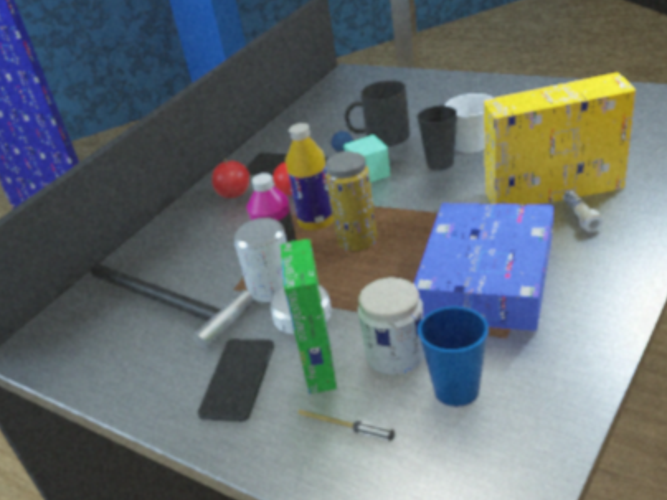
**Which is at less depth: the box @ (307, 316) or the hammer @ (182, 302)?**
the box

**Depth reading at the jar @ (392, 325)? In meters, please.**
0.923 m

**Which would the camera see as farther away: point (469, 279) or the block @ (372, 155)?**
the block @ (372, 155)

**Can you estimate how far point (182, 279) is from the block @ (372, 155)? In meters, please.**
0.403 m

**Tell me the distance from the viewpoint to point (182, 279). In meters, please.**
1.221 m

**From the camera, how far is point (357, 185)? In meters, please.**
1.138 m

**Out of point (264, 208) and point (331, 96), which one is the farther away?**
point (331, 96)

**Give an estimate of the distance between the hammer @ (182, 302) and the jar @ (392, 325). In meters, please.**
0.367 m

